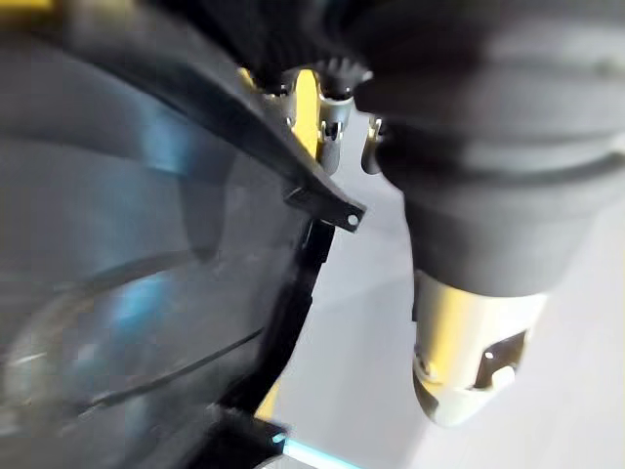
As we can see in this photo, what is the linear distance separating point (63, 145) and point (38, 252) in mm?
40

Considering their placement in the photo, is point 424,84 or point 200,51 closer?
point 424,84

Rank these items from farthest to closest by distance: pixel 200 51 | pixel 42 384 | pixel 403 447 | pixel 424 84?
pixel 403 447 → pixel 42 384 → pixel 200 51 → pixel 424 84

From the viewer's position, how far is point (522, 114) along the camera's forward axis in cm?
4.9

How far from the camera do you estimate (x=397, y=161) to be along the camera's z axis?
7.2 cm

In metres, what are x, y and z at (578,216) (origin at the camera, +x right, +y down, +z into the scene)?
(0.053, -0.005, 0.060)

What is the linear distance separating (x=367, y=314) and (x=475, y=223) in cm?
55.6

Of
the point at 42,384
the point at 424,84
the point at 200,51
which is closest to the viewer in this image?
the point at 424,84

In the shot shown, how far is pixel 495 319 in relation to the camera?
0.079 meters

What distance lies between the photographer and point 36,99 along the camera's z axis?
0.090 m

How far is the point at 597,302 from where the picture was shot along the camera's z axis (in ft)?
1.713

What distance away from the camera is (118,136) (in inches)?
4.47

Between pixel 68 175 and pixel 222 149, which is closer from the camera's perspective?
pixel 68 175

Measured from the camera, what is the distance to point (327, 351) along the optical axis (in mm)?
613

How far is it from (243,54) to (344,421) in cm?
67.9

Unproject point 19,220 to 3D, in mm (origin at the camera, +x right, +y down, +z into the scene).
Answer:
(-104, -8, 101)

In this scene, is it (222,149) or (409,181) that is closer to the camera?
(409,181)

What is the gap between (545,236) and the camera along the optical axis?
6.3 cm

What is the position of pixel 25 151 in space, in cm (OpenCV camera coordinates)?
(-9.7, -3.0, 9.6)

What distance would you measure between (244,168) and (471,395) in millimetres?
152

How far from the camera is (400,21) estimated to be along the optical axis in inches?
2.10

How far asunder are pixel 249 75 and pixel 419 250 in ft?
0.303

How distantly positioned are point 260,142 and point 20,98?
87 mm
